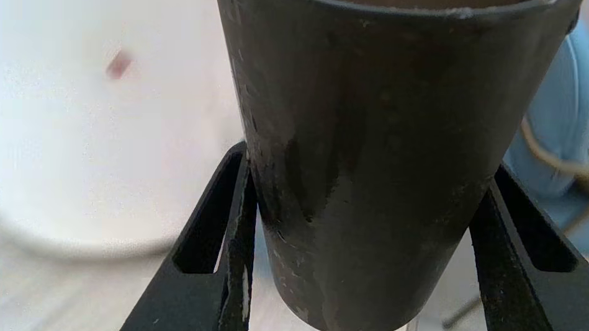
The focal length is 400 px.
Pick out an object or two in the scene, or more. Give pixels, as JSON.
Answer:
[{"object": "cup", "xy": [382, 145]}]

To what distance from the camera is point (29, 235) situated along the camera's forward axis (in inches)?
12.12

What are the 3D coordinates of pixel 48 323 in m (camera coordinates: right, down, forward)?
(-0.152, 0.098, 0.259)

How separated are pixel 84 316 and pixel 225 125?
149mm

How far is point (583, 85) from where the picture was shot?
1.793ft

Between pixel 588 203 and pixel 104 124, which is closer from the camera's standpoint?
pixel 104 124

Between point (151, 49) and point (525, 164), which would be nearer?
point (151, 49)

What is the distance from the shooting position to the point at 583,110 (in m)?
0.559

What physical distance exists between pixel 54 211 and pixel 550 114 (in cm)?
67.6

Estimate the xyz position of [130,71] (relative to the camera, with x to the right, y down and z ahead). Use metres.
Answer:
(-0.083, -0.048, 0.212)

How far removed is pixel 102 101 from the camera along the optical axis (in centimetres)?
22.0

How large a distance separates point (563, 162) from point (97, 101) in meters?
0.660

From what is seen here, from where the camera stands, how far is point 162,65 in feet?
0.709

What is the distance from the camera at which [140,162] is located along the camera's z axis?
0.830ft

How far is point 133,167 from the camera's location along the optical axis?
254mm

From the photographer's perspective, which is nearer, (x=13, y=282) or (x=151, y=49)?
(x=151, y=49)

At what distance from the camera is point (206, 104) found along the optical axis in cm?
24.7

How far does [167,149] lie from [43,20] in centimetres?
9.2
